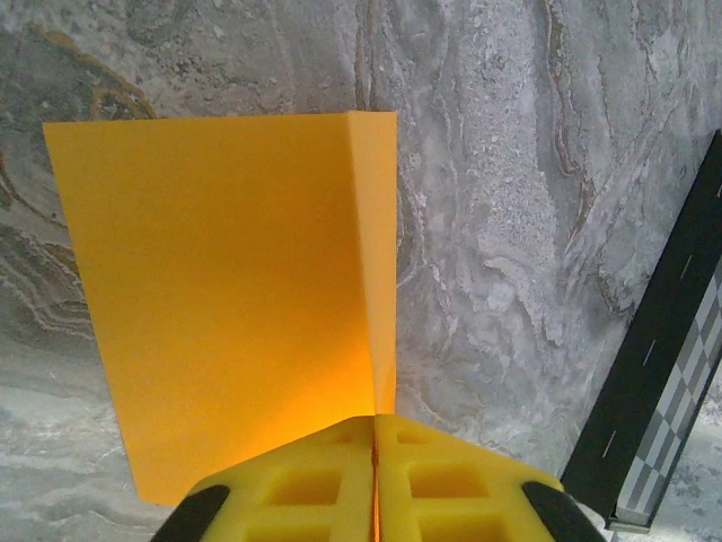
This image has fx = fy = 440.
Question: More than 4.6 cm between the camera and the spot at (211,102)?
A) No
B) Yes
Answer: B

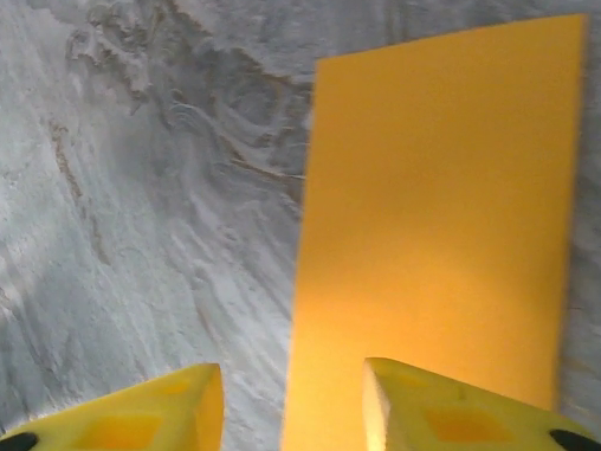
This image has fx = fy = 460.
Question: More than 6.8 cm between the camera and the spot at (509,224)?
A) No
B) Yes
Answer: B

